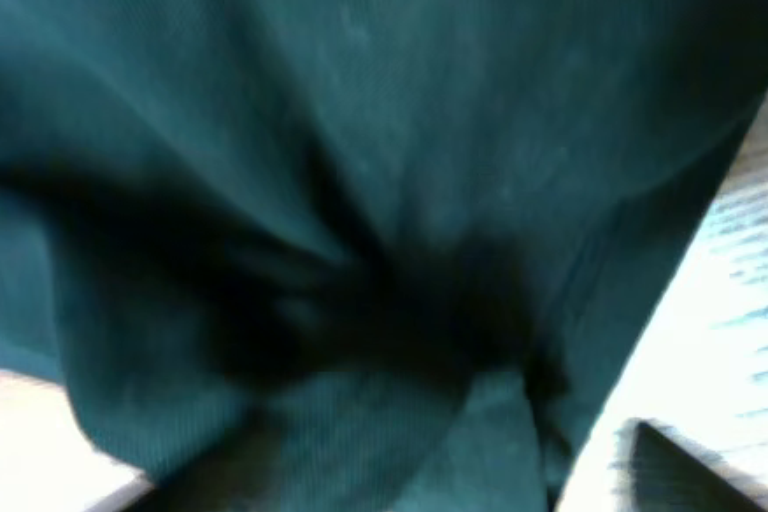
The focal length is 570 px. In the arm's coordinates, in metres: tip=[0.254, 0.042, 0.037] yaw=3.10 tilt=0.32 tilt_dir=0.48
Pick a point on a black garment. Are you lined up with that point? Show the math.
Black garment: at (311, 158)
Going straight down, the gripper lands at: (496, 290)
Gap right in the picture ≈ -0.043 m
Gap up in the picture ≈ 0.026 m
Picture right, in the arm's axes = (cos(yaw), sin(yaw)) = (cos(3.10), sin(3.10)) = (-0.999, 0.042)
Picture up, in the arm's axes = (-sin(yaw), cos(yaw)) = (-0.042, -0.999)
Move = gap right * picture right + gap up * picture up = -0.043 * (-0.999, 0.042) + 0.026 * (-0.042, -0.999) = (0.042, -0.028) m
New position = tip + move = (0.254, 0.042) + (0.042, -0.028) = (0.296, 0.014) m
Distance to move = sqrt(0.042^2 + (-0.028)^2) = 0.050 m
Lined up (within 0.02 m)? 0.050 >= 0.02, so no
